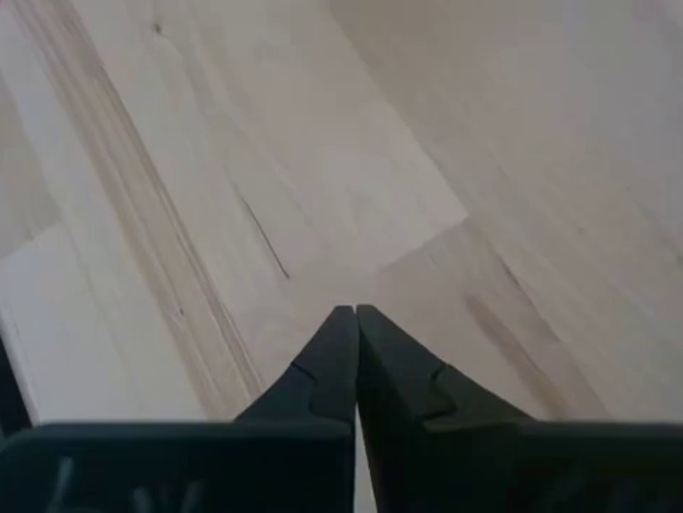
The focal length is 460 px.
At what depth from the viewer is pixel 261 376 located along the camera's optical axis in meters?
0.166

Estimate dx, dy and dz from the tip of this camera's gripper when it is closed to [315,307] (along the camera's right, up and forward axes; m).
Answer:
(-0.013, 0.000, 0.057)

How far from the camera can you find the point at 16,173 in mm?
196

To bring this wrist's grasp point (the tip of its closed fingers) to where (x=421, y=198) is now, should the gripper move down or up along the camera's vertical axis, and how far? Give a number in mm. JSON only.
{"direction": "up", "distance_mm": 39}

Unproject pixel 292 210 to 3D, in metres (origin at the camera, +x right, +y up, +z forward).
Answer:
(-0.019, 0.017, 0.174)

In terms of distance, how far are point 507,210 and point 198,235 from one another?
0.374 ft

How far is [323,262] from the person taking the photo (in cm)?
16.9

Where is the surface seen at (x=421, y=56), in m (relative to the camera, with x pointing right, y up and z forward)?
(0.030, 0.076, 0.177)

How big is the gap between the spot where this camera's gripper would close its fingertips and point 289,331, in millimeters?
62

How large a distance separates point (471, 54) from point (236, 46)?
0.094 m

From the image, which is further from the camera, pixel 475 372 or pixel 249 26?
pixel 249 26

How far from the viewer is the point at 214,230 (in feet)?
0.583

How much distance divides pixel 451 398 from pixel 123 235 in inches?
6.30

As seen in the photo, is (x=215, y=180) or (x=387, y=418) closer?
(x=387, y=418)

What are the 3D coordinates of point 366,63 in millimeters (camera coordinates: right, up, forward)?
(9, 75, 180)

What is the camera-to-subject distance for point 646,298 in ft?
0.500

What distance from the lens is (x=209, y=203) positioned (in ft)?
0.590

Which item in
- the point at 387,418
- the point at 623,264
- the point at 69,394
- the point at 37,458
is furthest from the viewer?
the point at 69,394

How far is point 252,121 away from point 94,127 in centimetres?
7.3

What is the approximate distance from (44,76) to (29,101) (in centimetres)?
1.4

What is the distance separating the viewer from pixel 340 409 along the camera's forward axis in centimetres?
6.1

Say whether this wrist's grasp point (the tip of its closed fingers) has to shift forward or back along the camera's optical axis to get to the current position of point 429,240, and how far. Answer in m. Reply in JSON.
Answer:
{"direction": "forward", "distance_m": 0.056}

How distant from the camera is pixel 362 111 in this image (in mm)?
177

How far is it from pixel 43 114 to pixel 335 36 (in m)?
0.135

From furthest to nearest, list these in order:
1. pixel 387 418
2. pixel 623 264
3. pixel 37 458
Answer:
pixel 623 264, pixel 387 418, pixel 37 458

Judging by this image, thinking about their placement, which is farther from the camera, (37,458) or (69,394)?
(69,394)

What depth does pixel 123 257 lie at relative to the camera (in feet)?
0.595
